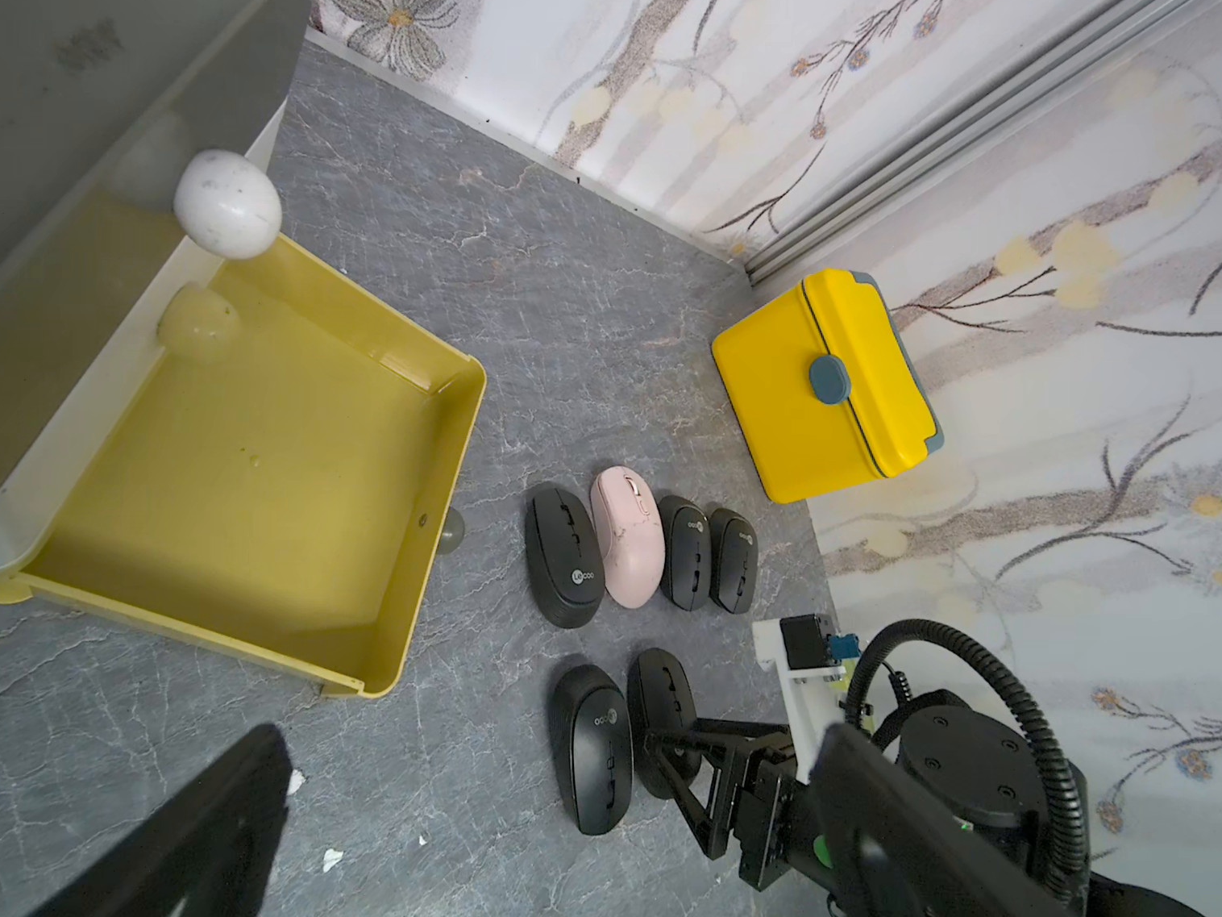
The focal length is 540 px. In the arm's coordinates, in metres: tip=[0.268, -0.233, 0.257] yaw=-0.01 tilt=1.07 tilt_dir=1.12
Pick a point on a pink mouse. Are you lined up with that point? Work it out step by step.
Pink mouse: at (626, 518)
Going straight down, the gripper lands at: (239, 734)
Gap right in the image ≈ 0.244 m
Gap up in the image ≈ 0.144 m
Image right, in the arm's axes = (cos(yaw), sin(yaw)) = (cos(-0.01), sin(-0.01)) = (1.000, -0.010)
Image up, in the arm's axes = (-sin(yaw), cos(yaw)) = (0.010, 1.000)
Move = gap right · image right + gap up · image up = 0.244 · (1.000, -0.010) + 0.144 · (0.010, 1.000) = (0.245, 0.142) m
Goal = tip + move = (0.268, -0.233) + (0.245, 0.142) = (0.513, -0.091) m
Distance to move = √(0.245² + 0.142²) = 0.283 m
Lined up (within 0.02 m)? 0.283 ≥ 0.02, so no
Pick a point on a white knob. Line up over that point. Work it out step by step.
White knob: at (223, 202)
Going straight down, the gripper lands at: (239, 734)
Gap right in the image ≈ -0.070 m
Gap up in the image ≈ 0.127 m
Image right, in the arm's axes = (cos(yaw), sin(yaw)) = (cos(-0.01), sin(-0.01)) = (1.000, -0.010)
Image up, in the arm's axes = (-sin(yaw), cos(yaw)) = (0.010, 1.000)
Move = gap right · image right + gap up · image up = -0.070 · (1.000, -0.010) + 0.127 · (0.010, 1.000) = (-0.069, 0.128) m
Goal = tip + move = (0.268, -0.233) + (-0.069, 0.128) = (0.199, -0.105) m
Distance to move = √((-0.069)² + 0.128²) = 0.145 m
Lined up before the move (within 0.02 m)? 0.145 ≥ 0.02, so no
